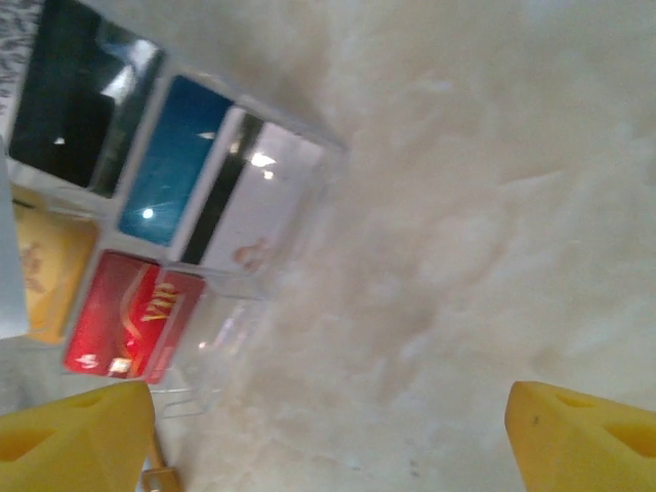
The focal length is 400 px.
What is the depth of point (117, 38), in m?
0.186
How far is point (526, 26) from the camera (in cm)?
15.7
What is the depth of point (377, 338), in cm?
19.1
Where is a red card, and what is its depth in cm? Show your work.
Pixel: (137, 310)
Endpoints: (85, 305), (178, 339)
Apparent size = √((178 - 85)² + (339 - 305)²) = 99 px
True size ≈ 5.5 cm
Depth = focal length · true size / apparent size = 400 · 5.5 / 99 = 22.2 cm
